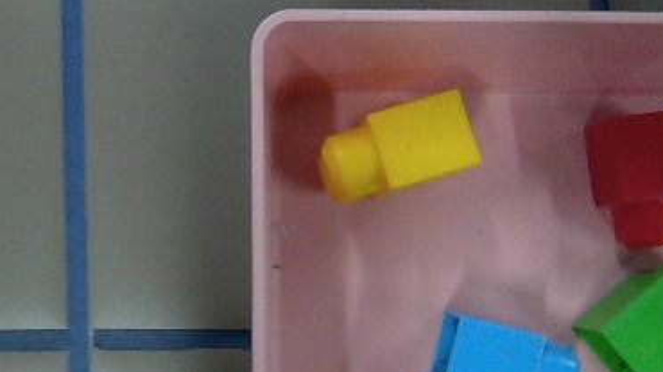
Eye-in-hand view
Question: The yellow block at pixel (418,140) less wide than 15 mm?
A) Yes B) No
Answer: B

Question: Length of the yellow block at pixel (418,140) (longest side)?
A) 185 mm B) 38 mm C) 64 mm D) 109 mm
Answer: C

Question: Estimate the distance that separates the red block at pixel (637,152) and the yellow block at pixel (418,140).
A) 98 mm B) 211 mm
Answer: A

